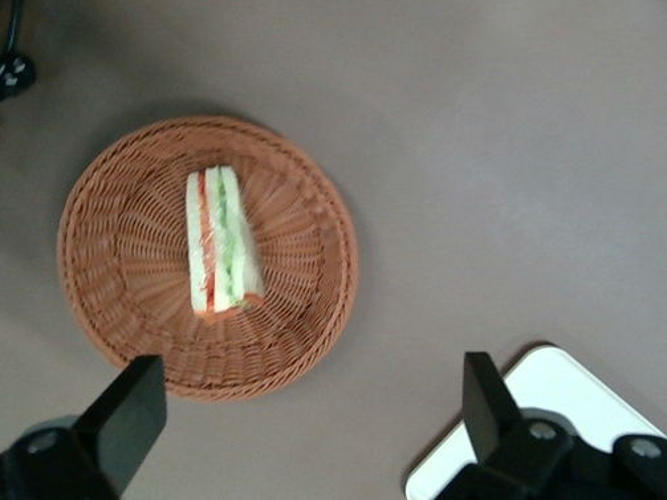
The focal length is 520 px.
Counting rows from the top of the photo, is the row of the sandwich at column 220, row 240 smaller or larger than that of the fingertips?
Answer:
smaller
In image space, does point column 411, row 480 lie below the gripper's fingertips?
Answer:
yes
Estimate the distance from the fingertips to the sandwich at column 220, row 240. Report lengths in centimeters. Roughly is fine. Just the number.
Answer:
33
